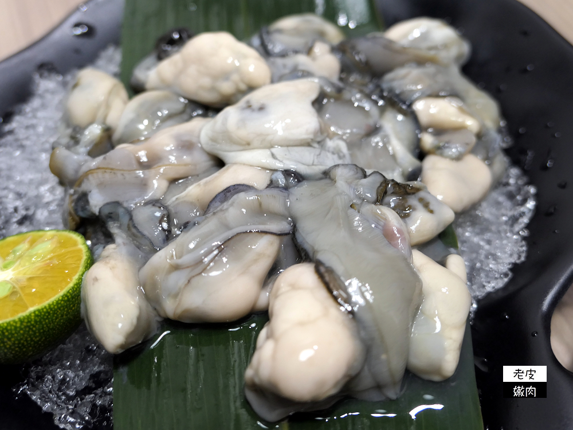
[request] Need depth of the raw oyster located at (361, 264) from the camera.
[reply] That's 0.153 m.
